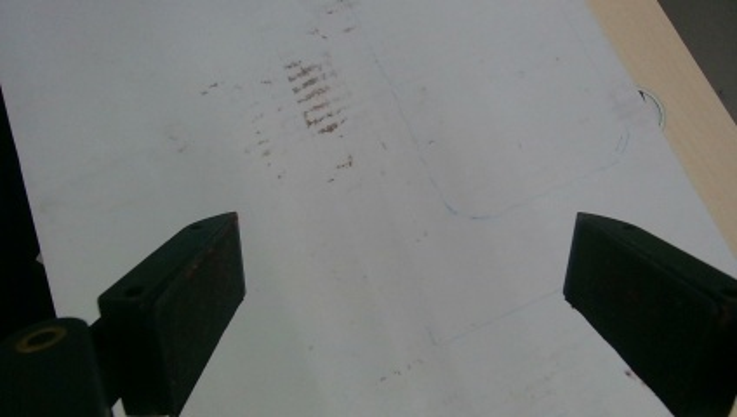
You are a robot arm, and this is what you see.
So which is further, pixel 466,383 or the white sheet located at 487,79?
the white sheet located at 487,79
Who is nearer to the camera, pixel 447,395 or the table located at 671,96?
pixel 447,395
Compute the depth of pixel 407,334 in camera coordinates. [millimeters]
281 millimeters
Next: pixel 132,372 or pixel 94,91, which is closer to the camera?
pixel 132,372
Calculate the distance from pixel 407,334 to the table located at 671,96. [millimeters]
332 millimeters
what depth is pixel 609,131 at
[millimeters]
321 millimeters
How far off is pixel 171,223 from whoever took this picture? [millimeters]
293 millimeters
